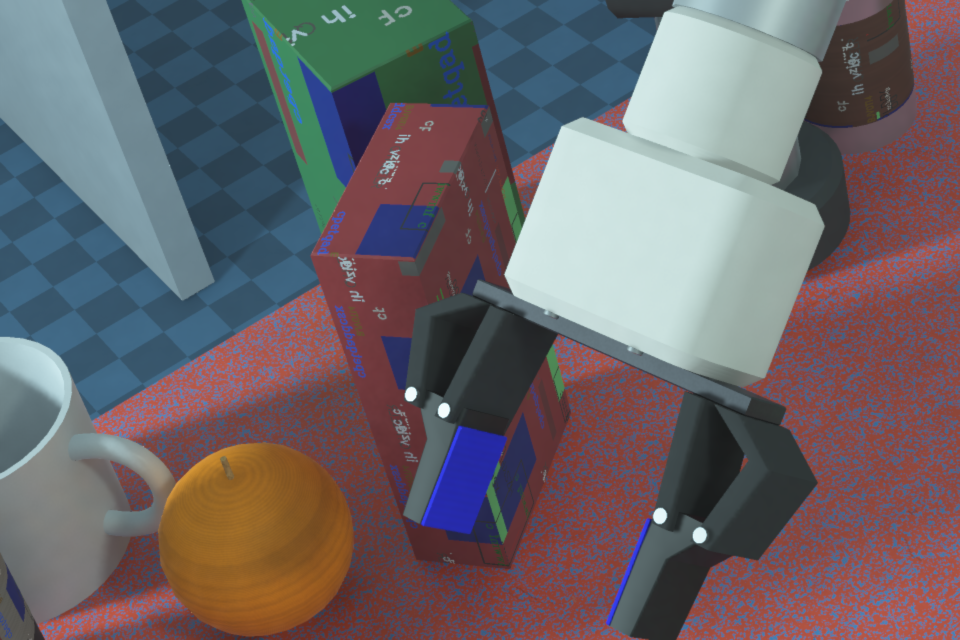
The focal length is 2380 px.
Q: Where along the depth axis is the mug located at (x=63, y=484), counting from the camera? In cm, please. No need to be exact.
A: 92
Q: Distance from camera: which is greater, the point at (x=701, y=579) or the box located at (x=417, y=254)?
A: box located at (x=417, y=254)
Q: Guess how far the point at (x=562, y=282) is from the lens. In cm, please. No need to be exact.
A: 71
Q: The point at (x=878, y=88): less than 80 centimeters from camera? Write 1 for yes and 0 for no.
A: 0
Q: Depth to the point at (x=50, y=174), please. In cm, please. No need to be exact.
A: 269
